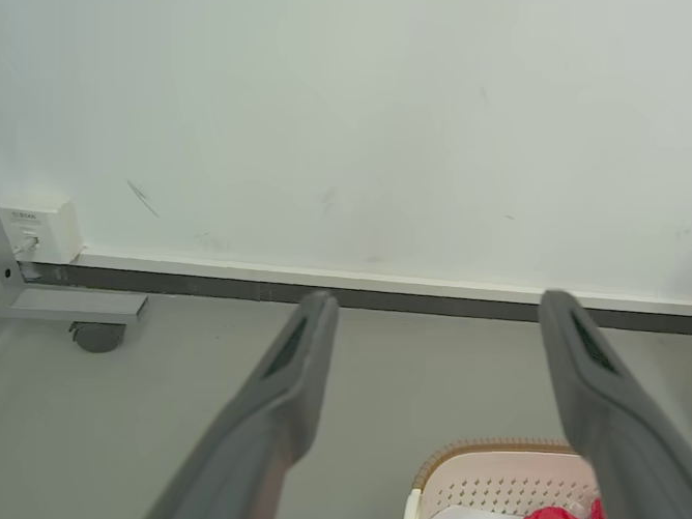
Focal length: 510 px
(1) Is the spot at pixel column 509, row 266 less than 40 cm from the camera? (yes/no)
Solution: No
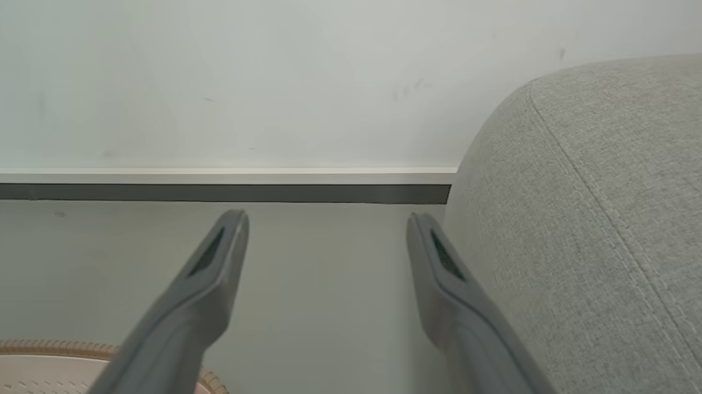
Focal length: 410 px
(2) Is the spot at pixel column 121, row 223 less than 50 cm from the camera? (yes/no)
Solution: No
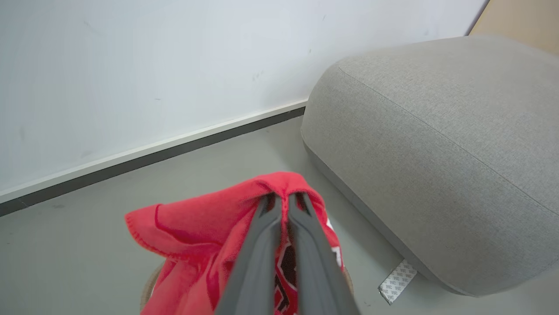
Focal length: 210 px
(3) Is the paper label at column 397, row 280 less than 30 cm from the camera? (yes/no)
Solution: No
